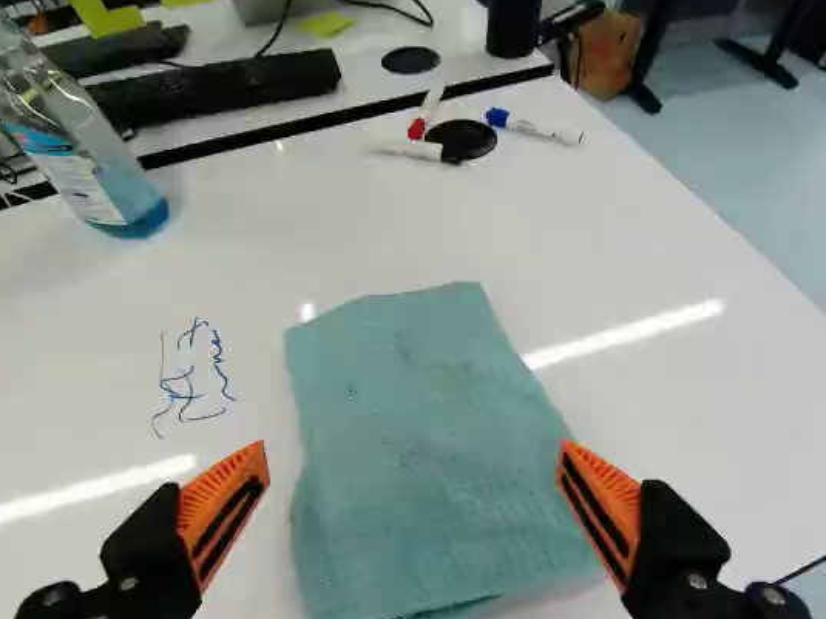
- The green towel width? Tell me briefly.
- About 0.190m across.
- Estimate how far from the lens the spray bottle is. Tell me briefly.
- It's roughly 0.331m from the lens.
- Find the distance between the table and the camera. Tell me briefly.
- Estimated at 0.319m.
